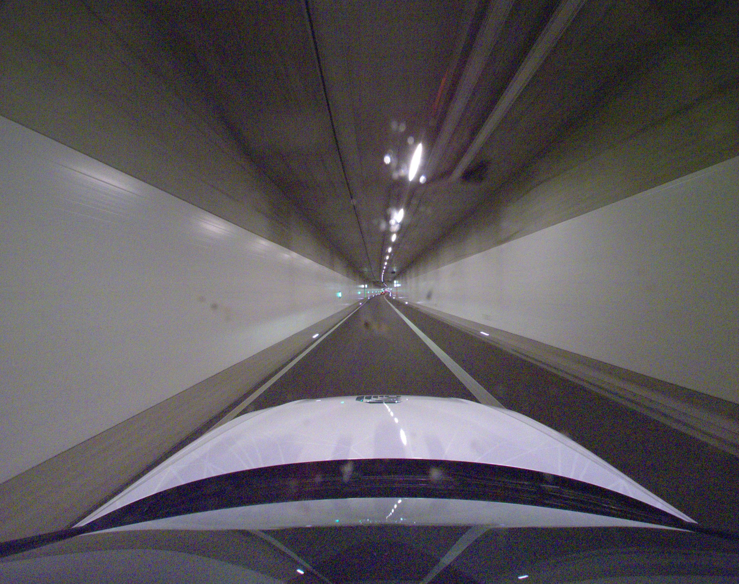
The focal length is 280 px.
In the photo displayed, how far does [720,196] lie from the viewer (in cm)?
354

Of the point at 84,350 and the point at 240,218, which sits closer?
the point at 84,350

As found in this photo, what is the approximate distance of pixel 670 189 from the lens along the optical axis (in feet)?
13.5

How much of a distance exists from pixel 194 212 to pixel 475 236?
1062 cm

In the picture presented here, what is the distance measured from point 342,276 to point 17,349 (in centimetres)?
2264

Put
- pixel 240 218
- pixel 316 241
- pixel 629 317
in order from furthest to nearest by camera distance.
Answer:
pixel 316 241
pixel 240 218
pixel 629 317

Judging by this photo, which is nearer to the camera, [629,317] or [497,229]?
[629,317]

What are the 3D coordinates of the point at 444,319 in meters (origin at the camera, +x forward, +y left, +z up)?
(14.49, -3.64, -1.49)

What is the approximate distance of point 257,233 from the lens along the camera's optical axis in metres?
7.24

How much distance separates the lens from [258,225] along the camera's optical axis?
732 centimetres

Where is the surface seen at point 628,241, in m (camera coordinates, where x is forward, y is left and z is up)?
(4.84, -4.44, 0.85)

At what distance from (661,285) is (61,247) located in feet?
25.4

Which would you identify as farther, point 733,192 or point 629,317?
point 629,317

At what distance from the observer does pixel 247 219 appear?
22.5 ft

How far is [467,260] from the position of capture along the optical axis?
13.4 m

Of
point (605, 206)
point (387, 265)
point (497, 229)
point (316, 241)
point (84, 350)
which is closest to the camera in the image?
point (84, 350)

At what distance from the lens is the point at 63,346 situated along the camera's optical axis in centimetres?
272

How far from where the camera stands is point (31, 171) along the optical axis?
8.27 ft

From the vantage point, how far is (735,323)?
343 centimetres

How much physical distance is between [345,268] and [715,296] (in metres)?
24.8

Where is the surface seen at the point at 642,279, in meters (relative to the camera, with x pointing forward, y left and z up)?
(4.60, -4.46, 0.19)

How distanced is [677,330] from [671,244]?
1272 mm

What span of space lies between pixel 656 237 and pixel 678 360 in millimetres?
1866
